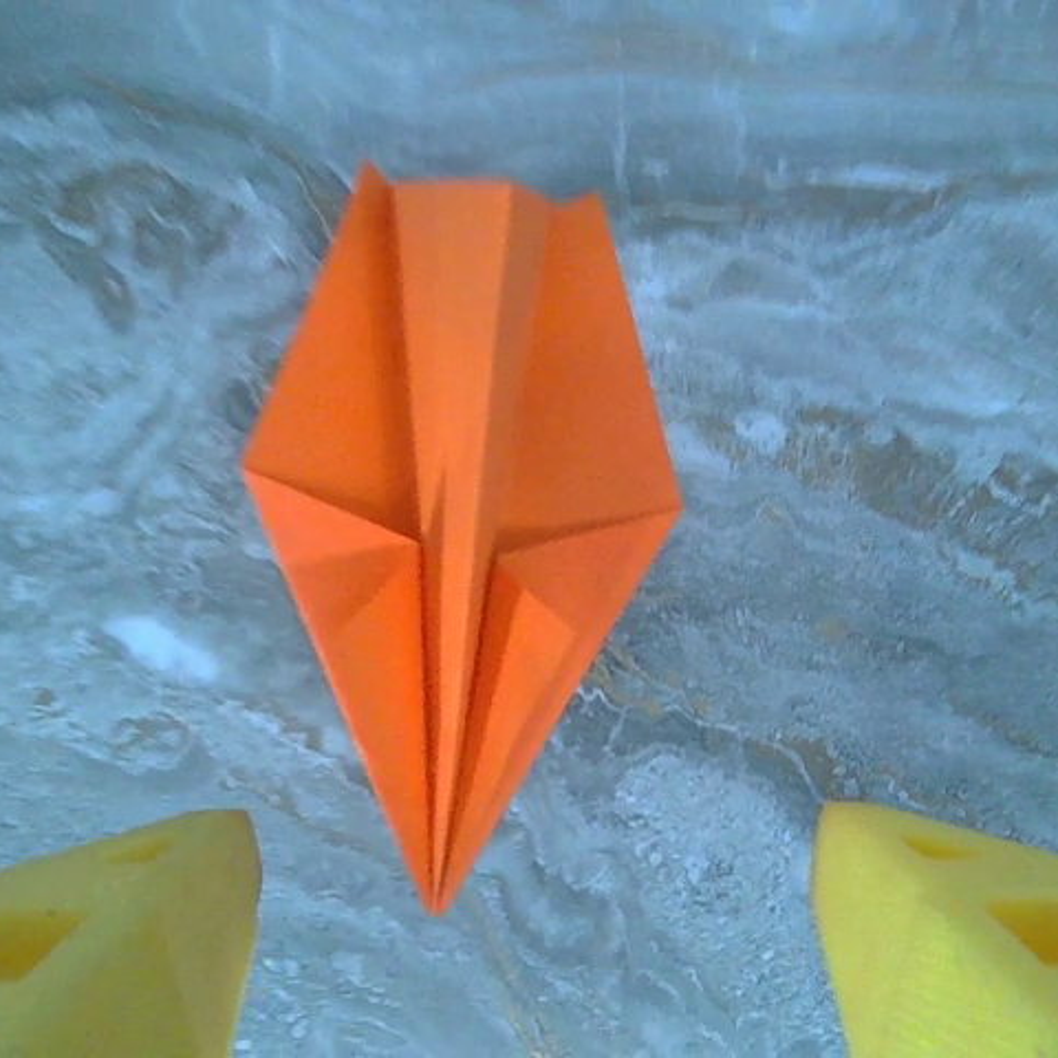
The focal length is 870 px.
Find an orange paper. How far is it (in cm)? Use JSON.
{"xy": [461, 479], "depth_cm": 21.6}
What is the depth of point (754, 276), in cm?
27.2
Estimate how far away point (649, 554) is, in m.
0.254
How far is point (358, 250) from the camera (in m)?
0.241
